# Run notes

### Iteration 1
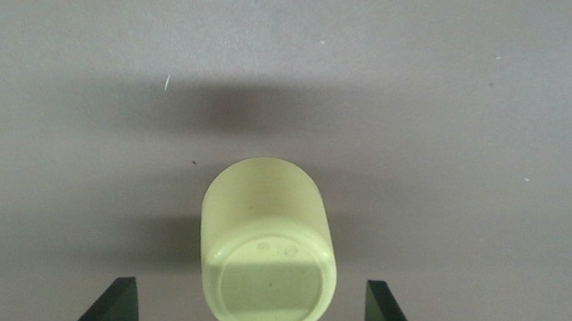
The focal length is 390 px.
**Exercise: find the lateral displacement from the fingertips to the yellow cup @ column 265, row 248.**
right by 0.005 meters


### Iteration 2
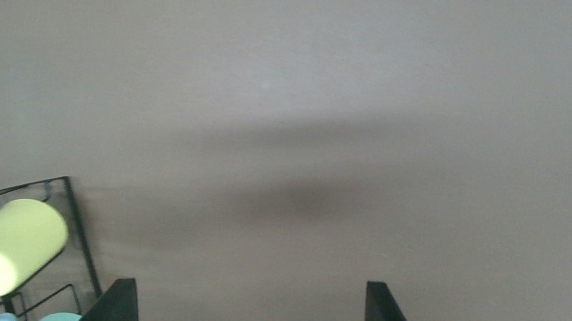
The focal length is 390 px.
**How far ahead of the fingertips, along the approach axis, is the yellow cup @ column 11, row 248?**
~0.196 meters

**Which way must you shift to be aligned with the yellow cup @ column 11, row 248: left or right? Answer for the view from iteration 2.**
left


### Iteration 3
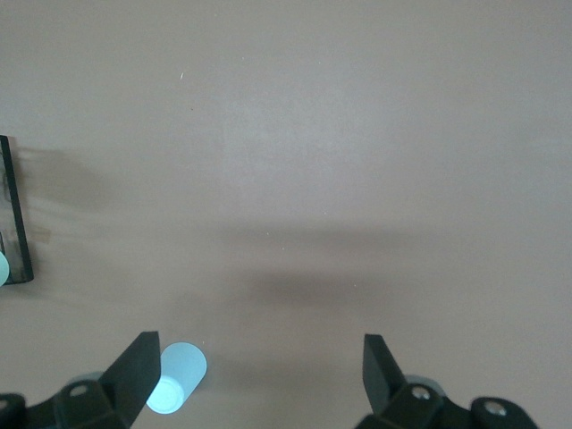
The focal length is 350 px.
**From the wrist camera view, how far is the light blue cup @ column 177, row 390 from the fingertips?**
~0.381 meters


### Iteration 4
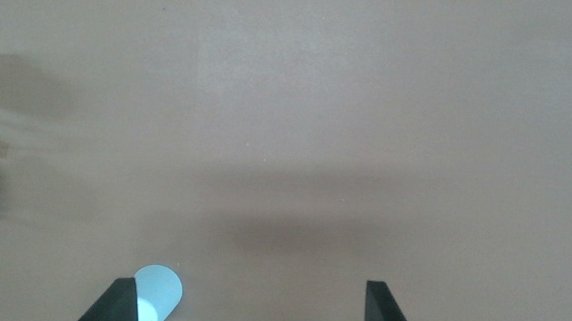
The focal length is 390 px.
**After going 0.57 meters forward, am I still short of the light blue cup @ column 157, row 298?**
no

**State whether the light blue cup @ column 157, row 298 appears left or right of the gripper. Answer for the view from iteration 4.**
left

